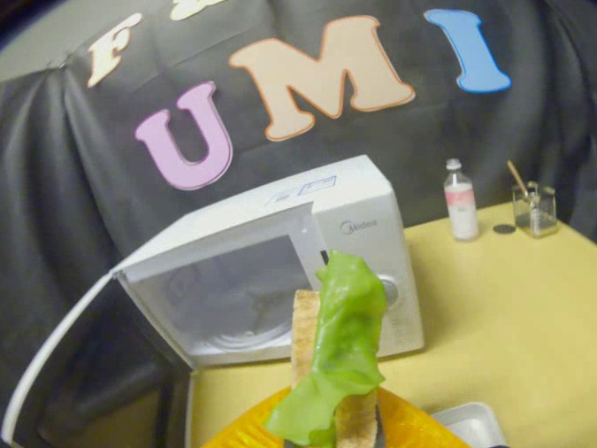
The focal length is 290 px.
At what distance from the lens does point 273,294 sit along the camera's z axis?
43.3 cm

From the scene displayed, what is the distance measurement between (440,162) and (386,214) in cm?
45.8

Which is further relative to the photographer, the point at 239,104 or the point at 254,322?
the point at 239,104

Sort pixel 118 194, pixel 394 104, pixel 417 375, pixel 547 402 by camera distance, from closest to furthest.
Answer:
1. pixel 547 402
2. pixel 417 375
3. pixel 394 104
4. pixel 118 194

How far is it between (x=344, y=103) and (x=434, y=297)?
501 mm

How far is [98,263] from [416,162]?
3.156ft

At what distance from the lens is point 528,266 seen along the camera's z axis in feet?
1.293

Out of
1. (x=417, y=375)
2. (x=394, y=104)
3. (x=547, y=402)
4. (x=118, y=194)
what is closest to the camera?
(x=547, y=402)

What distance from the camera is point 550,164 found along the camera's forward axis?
0.535 metres

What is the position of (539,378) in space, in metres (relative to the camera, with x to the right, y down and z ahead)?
(0.288, 0.196, 0.193)

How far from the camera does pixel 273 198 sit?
385 millimetres

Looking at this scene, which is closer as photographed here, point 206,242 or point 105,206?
point 206,242

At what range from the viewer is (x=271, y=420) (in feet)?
0.241

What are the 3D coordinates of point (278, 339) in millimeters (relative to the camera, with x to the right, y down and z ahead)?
(-34, 195, 392)

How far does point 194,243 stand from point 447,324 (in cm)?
38.0

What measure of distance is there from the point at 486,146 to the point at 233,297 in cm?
68.5

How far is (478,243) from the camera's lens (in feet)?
1.740

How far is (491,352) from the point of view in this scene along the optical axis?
0.270 meters

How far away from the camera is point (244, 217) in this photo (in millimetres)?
330

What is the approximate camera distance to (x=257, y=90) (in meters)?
0.604

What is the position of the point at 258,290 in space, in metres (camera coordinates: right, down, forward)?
(-0.065, 0.118, 0.434)

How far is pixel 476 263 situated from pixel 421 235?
0.194m

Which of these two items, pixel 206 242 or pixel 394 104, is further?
pixel 394 104
